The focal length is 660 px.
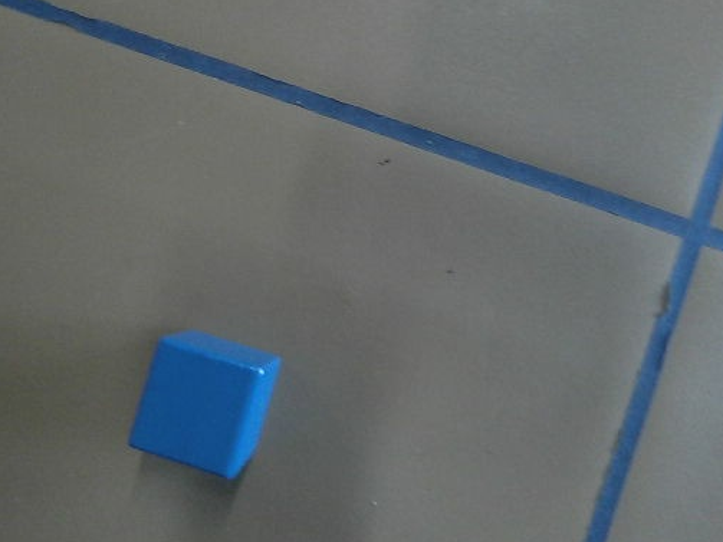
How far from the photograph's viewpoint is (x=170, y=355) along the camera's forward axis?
296 millimetres

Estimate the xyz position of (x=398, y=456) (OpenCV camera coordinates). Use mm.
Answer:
(19, 94, 343)

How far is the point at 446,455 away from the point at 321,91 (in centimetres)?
19.9

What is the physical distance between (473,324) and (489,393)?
36mm

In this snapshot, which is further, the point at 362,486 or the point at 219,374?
the point at 362,486

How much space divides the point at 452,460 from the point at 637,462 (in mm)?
93

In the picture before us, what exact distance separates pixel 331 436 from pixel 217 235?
0.392 feet

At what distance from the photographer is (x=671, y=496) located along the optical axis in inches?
13.28

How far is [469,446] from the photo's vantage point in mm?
341

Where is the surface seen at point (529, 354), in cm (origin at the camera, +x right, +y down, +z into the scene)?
(8.6, 4.3, 34.1)

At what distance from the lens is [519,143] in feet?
1.124

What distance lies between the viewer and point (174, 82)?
1.147ft

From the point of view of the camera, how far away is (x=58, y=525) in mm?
348

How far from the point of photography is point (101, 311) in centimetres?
34.9

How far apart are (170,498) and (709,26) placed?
0.370 metres

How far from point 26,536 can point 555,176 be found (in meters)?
0.330

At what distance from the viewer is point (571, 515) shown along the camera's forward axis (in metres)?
0.339

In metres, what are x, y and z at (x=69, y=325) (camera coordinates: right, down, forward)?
(-0.152, 0.028, 0.349)

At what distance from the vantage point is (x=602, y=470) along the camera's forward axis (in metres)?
0.339

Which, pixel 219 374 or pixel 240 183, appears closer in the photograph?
pixel 219 374

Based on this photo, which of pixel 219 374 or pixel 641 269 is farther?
pixel 641 269
